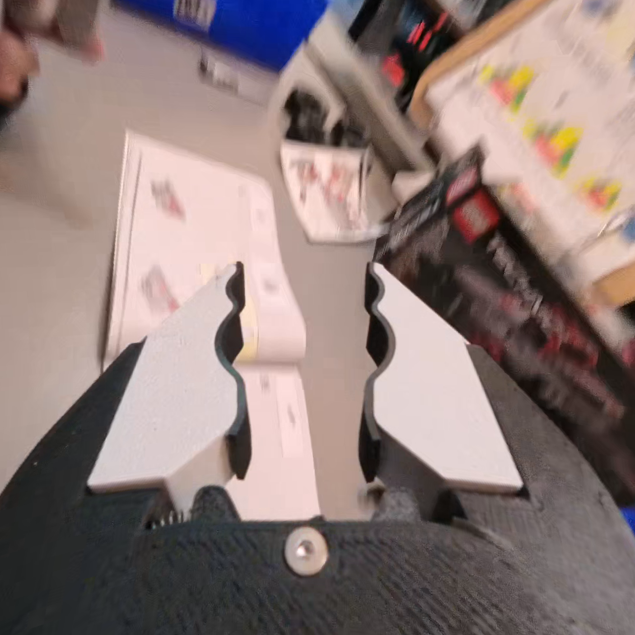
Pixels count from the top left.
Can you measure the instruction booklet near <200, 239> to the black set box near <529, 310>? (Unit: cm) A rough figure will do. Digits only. 26
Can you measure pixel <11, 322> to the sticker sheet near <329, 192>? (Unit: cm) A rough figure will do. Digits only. 32
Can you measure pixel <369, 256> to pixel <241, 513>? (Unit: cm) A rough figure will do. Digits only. 28
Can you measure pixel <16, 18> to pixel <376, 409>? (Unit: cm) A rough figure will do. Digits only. 23
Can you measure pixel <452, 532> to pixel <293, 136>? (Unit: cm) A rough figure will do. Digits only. 42
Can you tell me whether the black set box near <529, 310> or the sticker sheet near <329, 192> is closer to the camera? black set box
